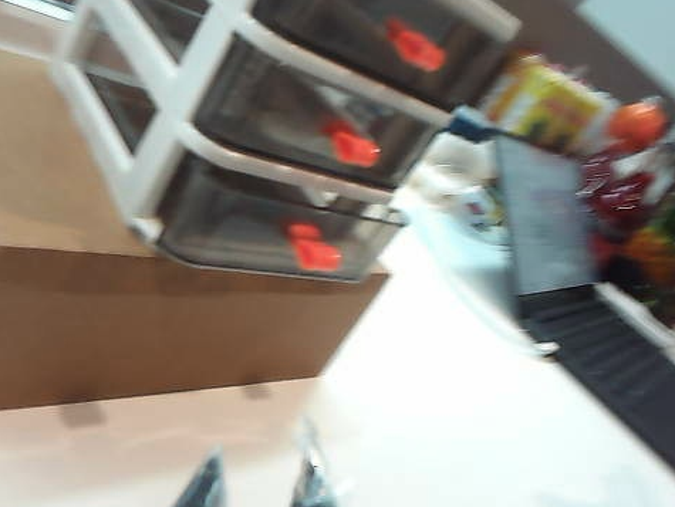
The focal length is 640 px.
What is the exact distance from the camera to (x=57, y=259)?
0.801ft

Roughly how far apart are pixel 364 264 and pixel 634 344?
23.96 inches

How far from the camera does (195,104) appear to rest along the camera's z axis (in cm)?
25.2

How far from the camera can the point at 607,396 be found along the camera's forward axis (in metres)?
0.65

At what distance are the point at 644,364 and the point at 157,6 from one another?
28.06 inches

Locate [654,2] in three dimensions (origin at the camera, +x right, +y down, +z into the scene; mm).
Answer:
(1013, -806, 2059)

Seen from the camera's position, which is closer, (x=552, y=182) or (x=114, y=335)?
(x=114, y=335)

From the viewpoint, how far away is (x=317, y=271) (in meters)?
0.34

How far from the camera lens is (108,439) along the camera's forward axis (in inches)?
11.90

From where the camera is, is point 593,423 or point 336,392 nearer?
point 336,392

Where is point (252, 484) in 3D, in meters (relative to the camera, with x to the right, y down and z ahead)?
(-0.043, 0.116, 0.328)

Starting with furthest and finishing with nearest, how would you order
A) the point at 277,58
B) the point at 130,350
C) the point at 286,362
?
the point at 286,362 > the point at 130,350 > the point at 277,58

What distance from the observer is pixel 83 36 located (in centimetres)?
33.1

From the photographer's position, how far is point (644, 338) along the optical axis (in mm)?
884

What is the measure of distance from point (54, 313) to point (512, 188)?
1.958ft

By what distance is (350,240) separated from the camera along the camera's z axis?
13.47 inches

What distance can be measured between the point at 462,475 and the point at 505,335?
25.9 cm

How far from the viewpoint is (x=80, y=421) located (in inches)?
11.90

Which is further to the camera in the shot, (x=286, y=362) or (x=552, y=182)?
(x=552, y=182)

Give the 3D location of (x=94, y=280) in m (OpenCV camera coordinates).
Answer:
(-0.099, 0.011, 0.262)

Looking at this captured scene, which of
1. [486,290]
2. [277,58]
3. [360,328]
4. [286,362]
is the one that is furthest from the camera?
[486,290]

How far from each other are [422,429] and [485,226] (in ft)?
1.67

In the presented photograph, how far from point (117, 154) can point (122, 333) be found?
0.08 meters
